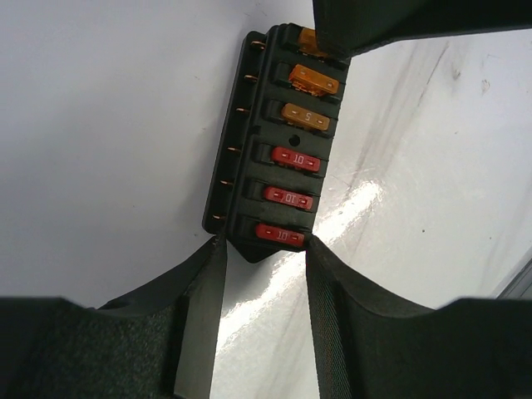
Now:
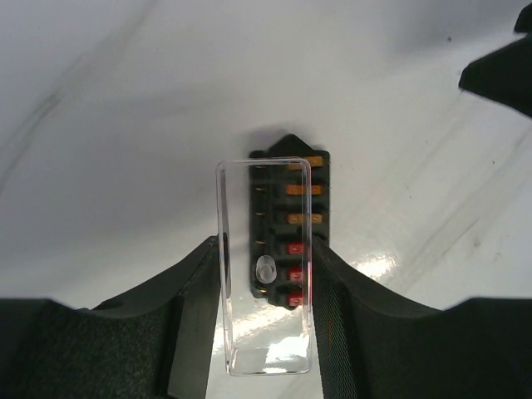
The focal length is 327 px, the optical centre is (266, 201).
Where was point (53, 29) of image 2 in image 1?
out of view
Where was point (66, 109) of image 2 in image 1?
out of view
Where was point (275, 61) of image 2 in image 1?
out of view
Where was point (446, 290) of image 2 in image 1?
[438, 146]
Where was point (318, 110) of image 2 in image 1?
out of view
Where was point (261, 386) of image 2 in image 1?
[245, 346]
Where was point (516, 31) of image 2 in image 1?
out of view
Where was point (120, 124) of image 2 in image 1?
out of view
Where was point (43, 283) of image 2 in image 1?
out of view
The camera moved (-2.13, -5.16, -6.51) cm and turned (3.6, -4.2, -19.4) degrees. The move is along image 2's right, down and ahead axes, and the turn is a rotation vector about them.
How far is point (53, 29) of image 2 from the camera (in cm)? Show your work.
Same point in image 1: out of view, so can't triangulate
Depth by eye ~ 18.3 cm
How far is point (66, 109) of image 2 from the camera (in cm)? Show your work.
Same point in image 1: out of view, so can't triangulate
Depth by eye ~ 18.8 cm
